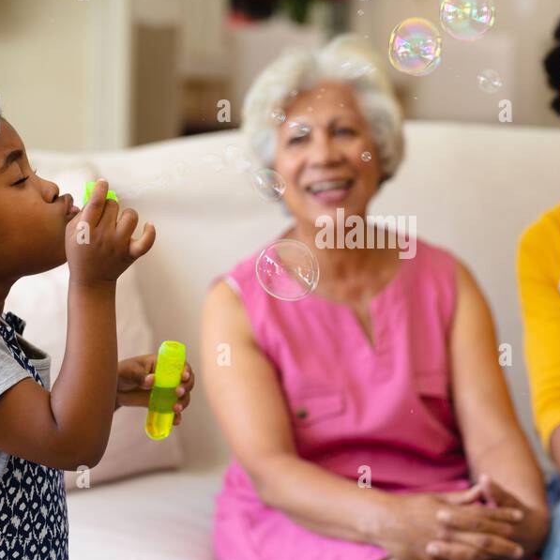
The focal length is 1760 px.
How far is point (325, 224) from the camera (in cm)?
231.1
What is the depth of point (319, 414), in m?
2.230
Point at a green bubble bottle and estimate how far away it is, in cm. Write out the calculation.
Pixel: (165, 389)
Opposite edges: (155, 438), (174, 340)
Span in pixels = √((174 - 155)² + (438 - 340)²) = 100 px
Real span ≈ 9.1 cm
Distance = focal length · real span / span in pixels = 1760 · 9.1 / 100 = 160.2 cm
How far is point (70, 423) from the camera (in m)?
1.493
